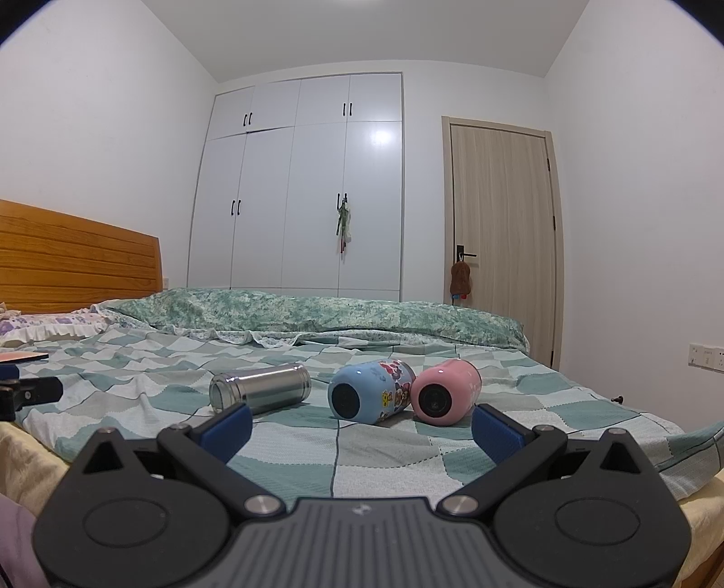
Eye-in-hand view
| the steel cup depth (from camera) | 1.4 feet |
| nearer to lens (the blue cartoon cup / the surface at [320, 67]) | The blue cartoon cup |
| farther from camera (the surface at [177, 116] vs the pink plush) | No pink plush in view |
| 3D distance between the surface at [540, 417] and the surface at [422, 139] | 8.0 feet |
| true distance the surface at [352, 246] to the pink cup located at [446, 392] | 6.7 feet |
